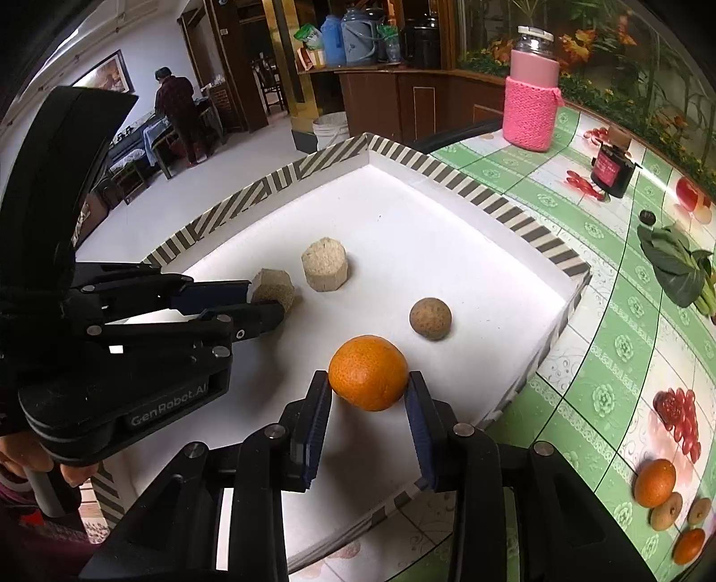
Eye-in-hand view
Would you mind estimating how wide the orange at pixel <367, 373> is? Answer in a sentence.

The orange at pixel <367, 373> is approximately 33 millimetres in width.

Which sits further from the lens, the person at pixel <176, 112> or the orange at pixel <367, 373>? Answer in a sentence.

Comparing how far the orange at pixel <367, 373> and the person at pixel <176, 112> are from the camera, the farther is the person.

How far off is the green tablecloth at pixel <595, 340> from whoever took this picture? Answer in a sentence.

From the viewpoint of this photo, the green tablecloth at pixel <595, 340> is 137 millimetres away.

